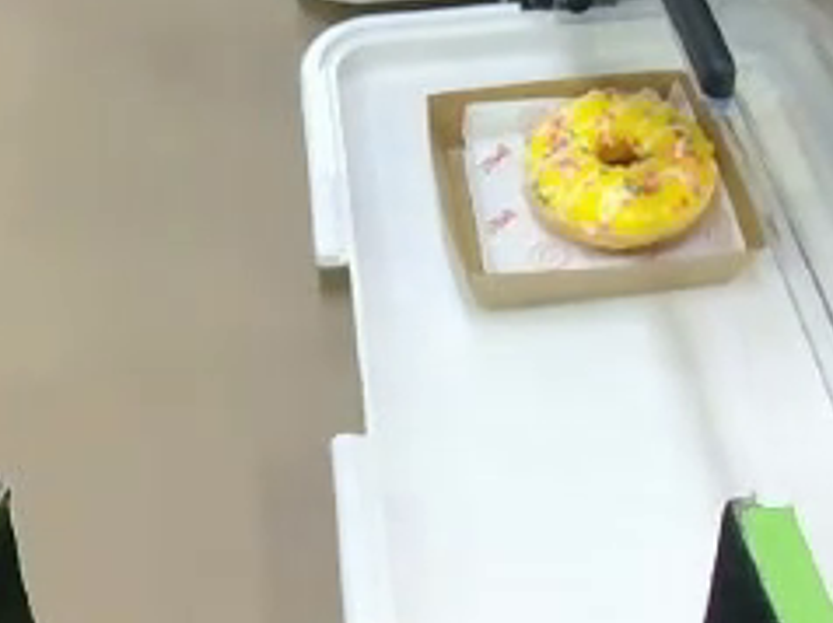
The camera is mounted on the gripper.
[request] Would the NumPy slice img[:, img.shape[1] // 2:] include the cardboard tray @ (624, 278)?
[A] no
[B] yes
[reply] B
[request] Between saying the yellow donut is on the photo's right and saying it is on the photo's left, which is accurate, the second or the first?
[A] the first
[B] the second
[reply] A
